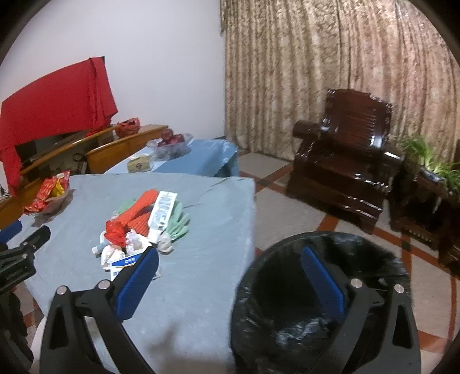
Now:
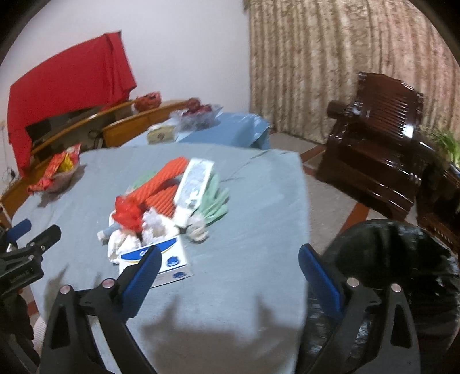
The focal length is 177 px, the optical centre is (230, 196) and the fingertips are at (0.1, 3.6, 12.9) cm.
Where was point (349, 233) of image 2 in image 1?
[279, 246]
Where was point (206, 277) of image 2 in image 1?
[170, 277]
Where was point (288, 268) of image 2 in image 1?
[226, 270]
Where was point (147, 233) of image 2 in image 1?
[129, 247]
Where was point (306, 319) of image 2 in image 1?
[234, 304]
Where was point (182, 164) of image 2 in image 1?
[154, 196]
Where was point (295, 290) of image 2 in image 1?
[229, 284]
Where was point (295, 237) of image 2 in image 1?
[235, 249]
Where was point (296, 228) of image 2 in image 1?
[236, 242]
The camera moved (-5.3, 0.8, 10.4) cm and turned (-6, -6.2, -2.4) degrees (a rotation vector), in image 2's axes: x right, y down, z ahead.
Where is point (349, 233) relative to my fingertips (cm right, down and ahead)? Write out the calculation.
Same point in image 1: (279, 246)
Lens distortion: too large to triangulate
Depth: about 22.8 cm
Right of the camera: about 18.8 cm
Down from the camera: about 5.9 cm
From the fingertips = (right, down, depth) - fingertips = (18.8, 5.9, 22.8) - (0.1, 3.6, 12.9) = (18.7, 2.3, 9.9) cm
If I closed now, would that point be between the fingertips? no
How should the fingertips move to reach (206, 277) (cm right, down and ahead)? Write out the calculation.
Same point in image 1: (170, 277)
Lens distortion: too large to triangulate
Depth: about 22.4 cm
Right of the camera: about -3.3 cm
Down from the camera: about 11.1 cm
From the fingertips = (right, down, depth) - fingertips = (-3.3, 11.1, 22.4) - (0.1, 3.6, 12.9) = (-3.4, 7.5, 9.5) cm
If I closed now, would that point be between the fingertips? no
